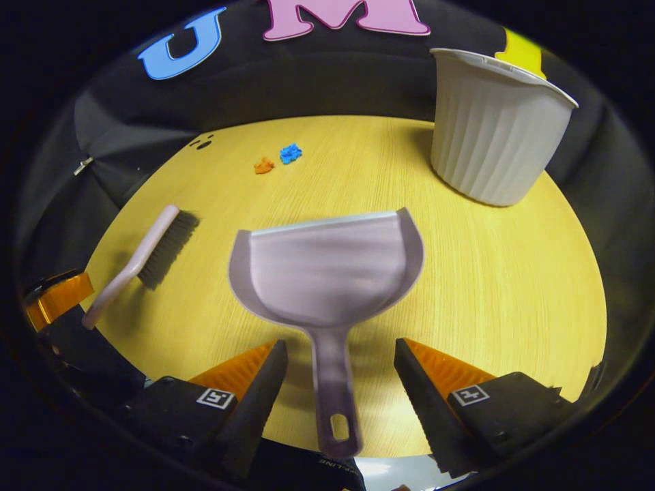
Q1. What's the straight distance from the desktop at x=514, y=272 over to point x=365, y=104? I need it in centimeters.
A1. Estimated: 55.4 centimeters.

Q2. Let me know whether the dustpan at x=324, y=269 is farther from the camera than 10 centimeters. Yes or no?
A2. Yes.

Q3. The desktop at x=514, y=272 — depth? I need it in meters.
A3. 0.185 meters.

